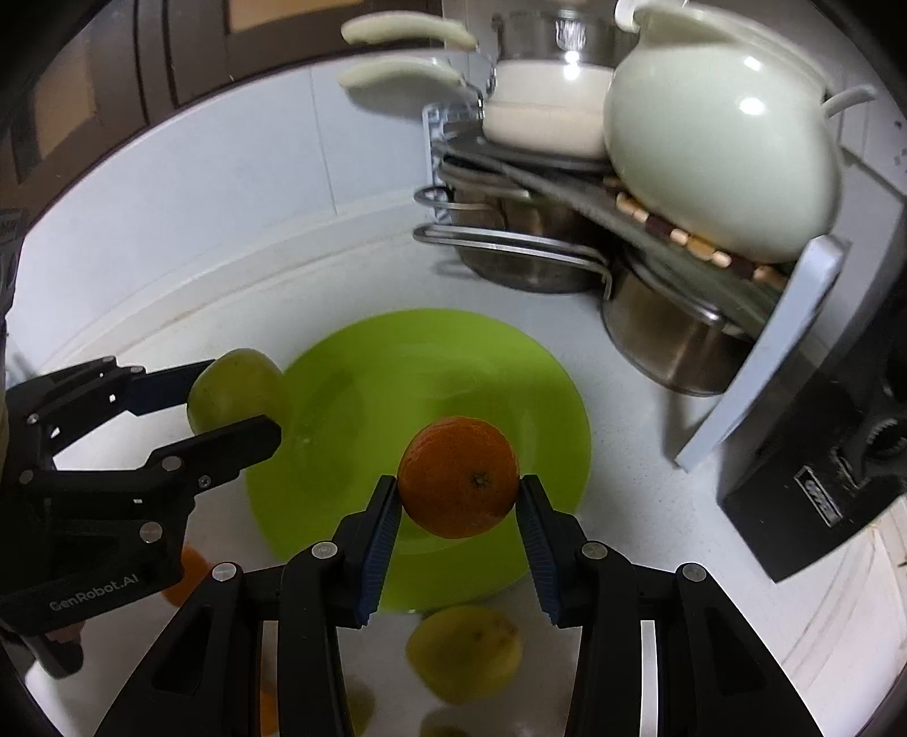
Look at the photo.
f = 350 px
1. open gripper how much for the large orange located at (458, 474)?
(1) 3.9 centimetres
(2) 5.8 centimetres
1
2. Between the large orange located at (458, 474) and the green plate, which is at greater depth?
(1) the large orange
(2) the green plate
2
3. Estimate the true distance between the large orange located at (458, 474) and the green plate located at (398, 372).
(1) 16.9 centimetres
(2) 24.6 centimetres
1
